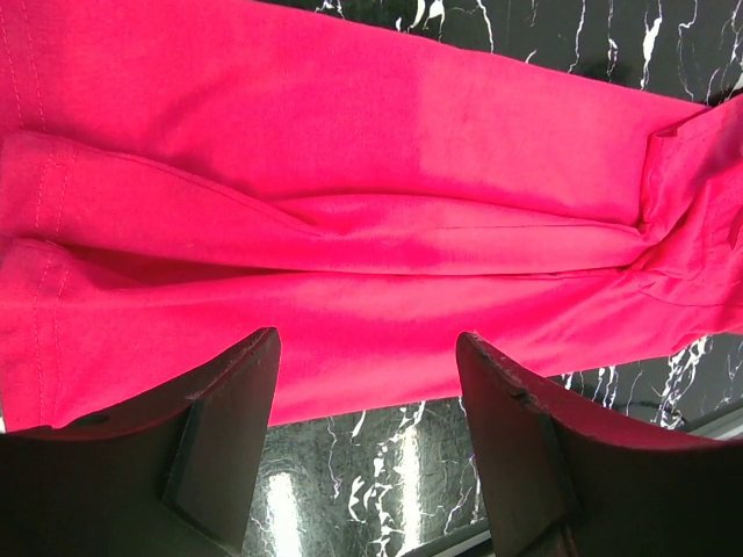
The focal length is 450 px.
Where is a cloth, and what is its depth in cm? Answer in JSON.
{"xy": [225, 168], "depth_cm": 20.3}
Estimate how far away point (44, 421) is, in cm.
19.3
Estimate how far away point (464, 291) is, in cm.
28.2
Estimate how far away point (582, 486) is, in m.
0.062
